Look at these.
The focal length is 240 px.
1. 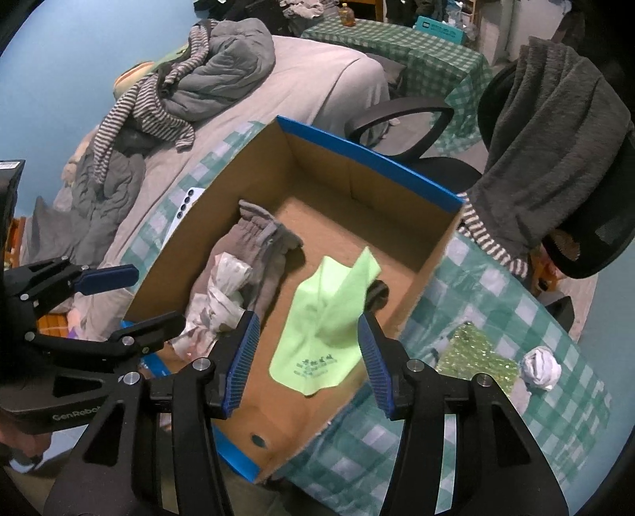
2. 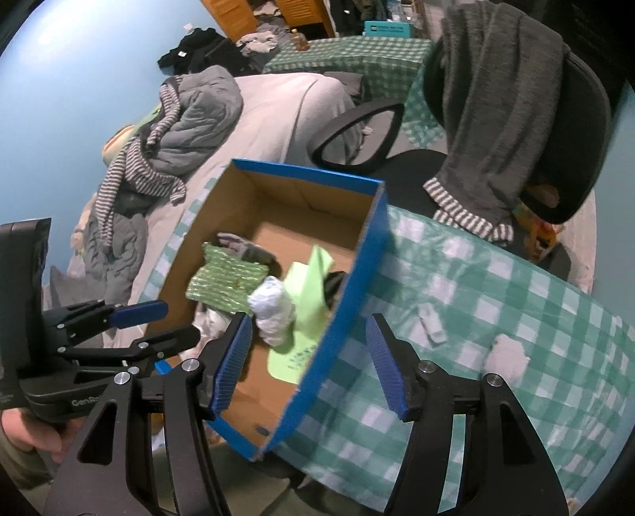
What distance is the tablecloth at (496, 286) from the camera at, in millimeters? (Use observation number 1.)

~241 millimeters

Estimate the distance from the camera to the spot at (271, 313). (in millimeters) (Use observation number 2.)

~274 millimeters

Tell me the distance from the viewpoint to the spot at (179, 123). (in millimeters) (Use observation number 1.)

~798 millimeters

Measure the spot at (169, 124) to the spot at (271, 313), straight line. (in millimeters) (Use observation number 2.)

~1087 millimeters

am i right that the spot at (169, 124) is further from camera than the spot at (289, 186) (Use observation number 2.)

yes

